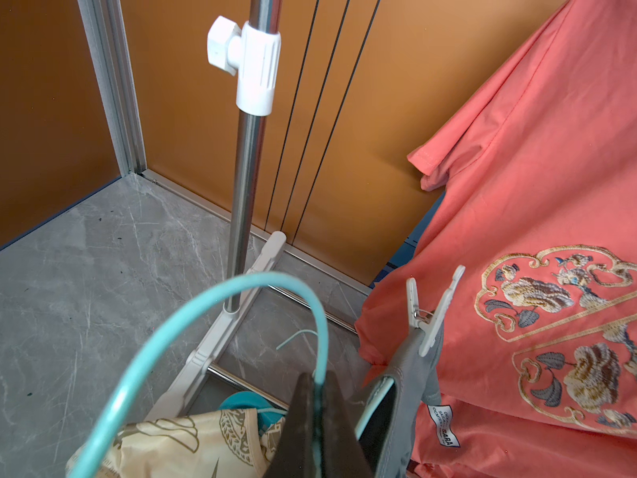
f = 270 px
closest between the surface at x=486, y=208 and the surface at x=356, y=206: surface at x=486, y=208
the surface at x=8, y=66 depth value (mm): 359
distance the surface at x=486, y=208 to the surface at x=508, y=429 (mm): 211
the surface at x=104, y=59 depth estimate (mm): 460
